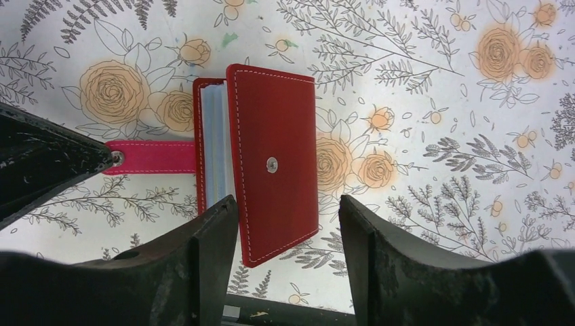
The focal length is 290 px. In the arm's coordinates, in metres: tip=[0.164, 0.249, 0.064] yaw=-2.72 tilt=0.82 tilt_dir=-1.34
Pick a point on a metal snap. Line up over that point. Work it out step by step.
Metal snap: at (272, 162)
Going straight down, the gripper lands at: (284, 198)
Error right in the picture ≈ -0.008 m
Error up in the picture ≈ 0.020 m
Picture right, in the arm's axes = (cos(yaw), sin(yaw)) = (cos(-2.72), sin(-2.72)) = (-0.912, -0.409)
Picture up, in the arm's axes = (-sin(yaw), cos(yaw)) = (0.409, -0.912)
Move = error right * picture right + error up * picture up = -0.008 * (-0.912, -0.409) + 0.020 * (0.409, -0.912) = (0.015, -0.015) m
Goal = tip + move = (0.164, 0.249) + (0.015, -0.015) = (0.179, 0.234) m
Length of the move = sqrt(0.015^2 + (-0.015)^2) = 0.021 m
Already lined up (within 0.02 m)? 0.021 >= 0.02, so no
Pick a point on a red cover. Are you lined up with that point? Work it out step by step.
Red cover: at (270, 94)
Going straight down, the gripper lands at: (284, 198)
Error right in the picture ≈ -0.008 m
Error up in the picture ≈ 0.055 m
Picture right, in the arm's axes = (cos(yaw), sin(yaw)) = (cos(-2.72), sin(-2.72)) = (-0.912, -0.409)
Picture up, in the arm's axes = (-sin(yaw), cos(yaw)) = (0.409, -0.912)
Move = error right * picture right + error up * picture up = -0.008 * (-0.912, -0.409) + 0.055 * (0.409, -0.912) = (0.030, -0.047) m
Goal = tip + move = (0.164, 0.249) + (0.030, -0.047) = (0.194, 0.202) m
Length of the move = sqrt(0.030^2 + (-0.047)^2) = 0.056 m
Lined up (within 0.02 m)? 0.056 >= 0.02, so no
